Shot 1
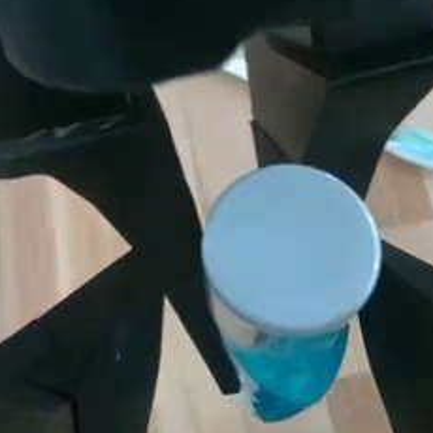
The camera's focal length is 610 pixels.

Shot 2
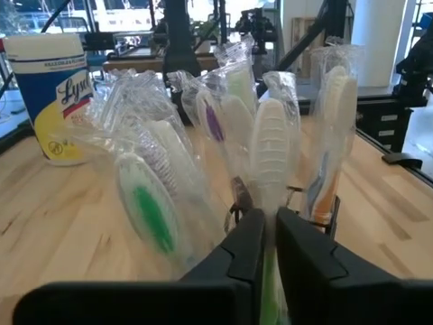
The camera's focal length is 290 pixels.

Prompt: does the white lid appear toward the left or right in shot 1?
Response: right

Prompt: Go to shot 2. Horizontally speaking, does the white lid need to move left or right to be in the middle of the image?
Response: right

